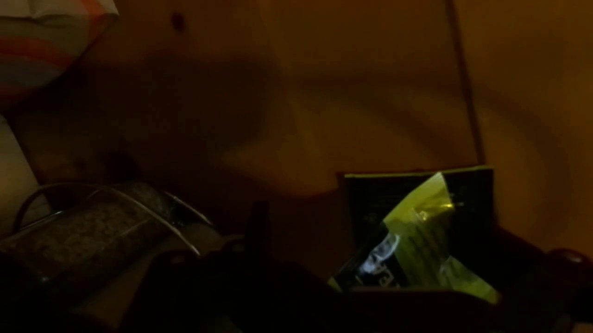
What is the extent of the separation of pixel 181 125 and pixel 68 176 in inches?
4.67

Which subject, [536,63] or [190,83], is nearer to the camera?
[536,63]

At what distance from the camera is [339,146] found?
0.17 m

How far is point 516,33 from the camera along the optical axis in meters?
0.13

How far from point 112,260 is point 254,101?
0.10 metres

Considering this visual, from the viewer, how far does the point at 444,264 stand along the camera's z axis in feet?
0.52

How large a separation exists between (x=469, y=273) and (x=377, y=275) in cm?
4.3

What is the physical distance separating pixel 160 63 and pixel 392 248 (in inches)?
6.37

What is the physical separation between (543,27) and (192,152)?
181 millimetres

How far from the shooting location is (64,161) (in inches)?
9.86

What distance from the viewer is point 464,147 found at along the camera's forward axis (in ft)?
0.50

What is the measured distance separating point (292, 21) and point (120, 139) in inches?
5.49

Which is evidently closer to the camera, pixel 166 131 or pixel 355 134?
pixel 355 134

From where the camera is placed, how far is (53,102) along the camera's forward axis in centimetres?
23.5

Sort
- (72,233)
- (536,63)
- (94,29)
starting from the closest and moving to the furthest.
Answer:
(536,63) → (72,233) → (94,29)

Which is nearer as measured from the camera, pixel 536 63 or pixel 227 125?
pixel 536 63

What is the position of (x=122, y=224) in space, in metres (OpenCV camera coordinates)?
(-0.089, 0.028, 0.171)

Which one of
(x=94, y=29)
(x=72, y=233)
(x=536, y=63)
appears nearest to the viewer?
(x=536, y=63)

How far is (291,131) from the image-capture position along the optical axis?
0.18 m

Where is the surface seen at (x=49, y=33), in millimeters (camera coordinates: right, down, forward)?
(-126, -68, 172)

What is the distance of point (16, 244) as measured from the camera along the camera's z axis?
144 millimetres

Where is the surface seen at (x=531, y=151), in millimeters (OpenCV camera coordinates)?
(99, -7, 144)

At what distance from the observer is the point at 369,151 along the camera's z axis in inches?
6.66
